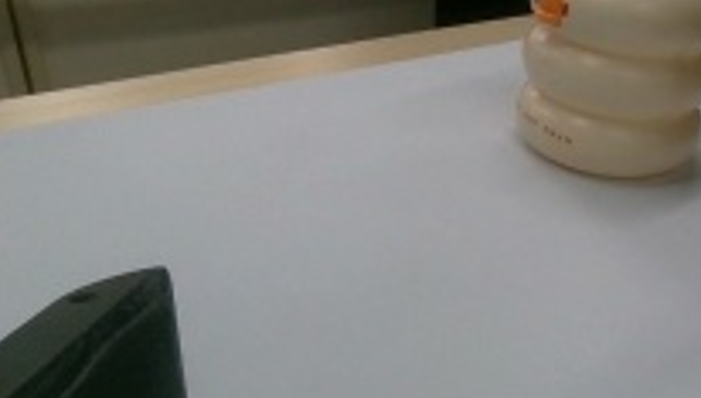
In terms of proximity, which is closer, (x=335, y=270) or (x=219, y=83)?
(x=335, y=270)

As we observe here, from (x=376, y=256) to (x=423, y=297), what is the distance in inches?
1.28

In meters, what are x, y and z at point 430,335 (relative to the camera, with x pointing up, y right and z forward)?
(-0.049, 0.029, 0.263)

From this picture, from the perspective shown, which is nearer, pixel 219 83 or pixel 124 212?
pixel 124 212

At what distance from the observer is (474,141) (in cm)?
40.8

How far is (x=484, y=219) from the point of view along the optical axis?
1.099ft

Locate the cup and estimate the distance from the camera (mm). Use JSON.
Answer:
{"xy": [624, 69], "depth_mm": 338}

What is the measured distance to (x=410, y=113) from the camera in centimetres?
44.0

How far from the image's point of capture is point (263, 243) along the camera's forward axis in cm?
31.7

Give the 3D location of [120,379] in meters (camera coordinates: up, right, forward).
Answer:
(-0.019, -0.023, 0.080)

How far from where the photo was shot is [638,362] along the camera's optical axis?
9.79 inches

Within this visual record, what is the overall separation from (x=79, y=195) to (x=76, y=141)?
0.058 metres

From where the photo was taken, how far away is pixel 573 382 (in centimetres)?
24.0

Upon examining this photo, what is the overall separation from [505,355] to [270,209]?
135 millimetres

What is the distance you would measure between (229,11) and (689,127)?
1.430 metres

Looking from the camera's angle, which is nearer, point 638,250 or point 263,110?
point 638,250

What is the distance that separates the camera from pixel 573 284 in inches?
11.43

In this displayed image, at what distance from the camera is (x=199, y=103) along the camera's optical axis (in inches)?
17.60
